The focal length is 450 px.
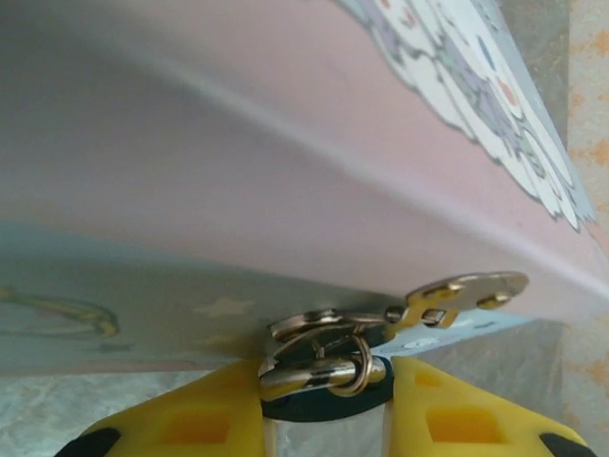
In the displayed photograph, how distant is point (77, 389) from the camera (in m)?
0.13

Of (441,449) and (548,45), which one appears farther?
(548,45)

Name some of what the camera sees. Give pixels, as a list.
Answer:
- padlock [329,385]
- brass-coloured hasp [462,291]

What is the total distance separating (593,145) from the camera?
21.97 inches

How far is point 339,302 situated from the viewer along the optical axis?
0.217 ft

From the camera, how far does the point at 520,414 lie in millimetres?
68

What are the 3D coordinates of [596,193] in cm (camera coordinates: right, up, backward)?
(37.9, 4.5, -55.8)

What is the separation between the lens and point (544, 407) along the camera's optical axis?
464mm

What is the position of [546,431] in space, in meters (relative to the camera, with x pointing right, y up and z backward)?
(0.035, -0.029, -0.063)

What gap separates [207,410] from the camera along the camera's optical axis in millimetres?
73

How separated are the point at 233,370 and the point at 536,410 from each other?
46.3 centimetres

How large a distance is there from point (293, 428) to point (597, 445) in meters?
0.56

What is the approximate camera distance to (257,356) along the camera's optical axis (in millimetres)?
91

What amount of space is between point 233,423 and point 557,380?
0.54 metres

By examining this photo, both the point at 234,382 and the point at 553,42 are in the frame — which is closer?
the point at 234,382

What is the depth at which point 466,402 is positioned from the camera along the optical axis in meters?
0.07

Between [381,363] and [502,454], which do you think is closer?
[502,454]

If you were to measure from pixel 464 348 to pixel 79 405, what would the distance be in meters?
0.26
